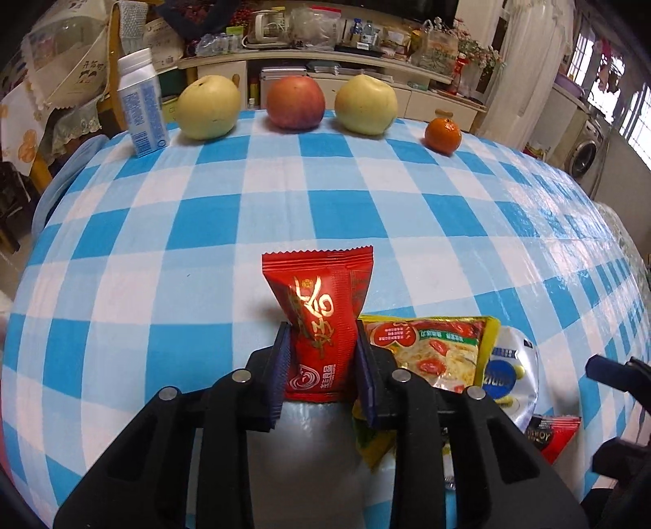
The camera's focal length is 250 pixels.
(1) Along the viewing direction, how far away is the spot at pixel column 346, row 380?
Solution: 105 mm
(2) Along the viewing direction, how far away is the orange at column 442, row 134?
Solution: 265 mm
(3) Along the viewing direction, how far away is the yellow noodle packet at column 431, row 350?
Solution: 99 mm
